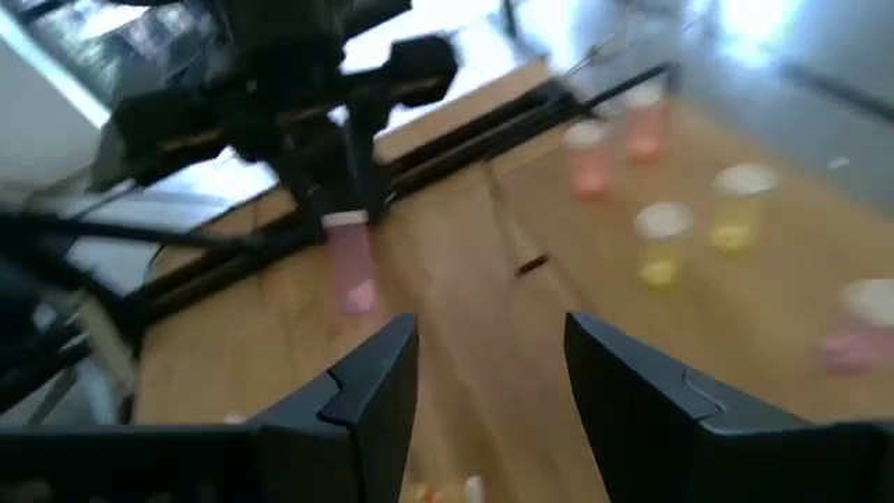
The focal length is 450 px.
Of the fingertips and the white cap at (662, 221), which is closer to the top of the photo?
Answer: The white cap at (662, 221) is nearer the top of the photo than the fingertips.
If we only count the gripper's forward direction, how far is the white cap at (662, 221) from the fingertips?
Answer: Estimated 169 millimeters.
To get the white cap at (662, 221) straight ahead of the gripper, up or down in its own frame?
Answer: For pointing at the white cap at (662, 221), the required vertical shift in the gripper's own frame is down.
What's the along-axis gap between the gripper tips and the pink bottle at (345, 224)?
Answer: Estimated 154 millimeters.
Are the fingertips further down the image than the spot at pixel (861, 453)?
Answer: No.
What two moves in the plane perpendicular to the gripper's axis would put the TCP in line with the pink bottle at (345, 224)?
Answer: You'd move 74 millimeters to the left and 21 millimeters down.
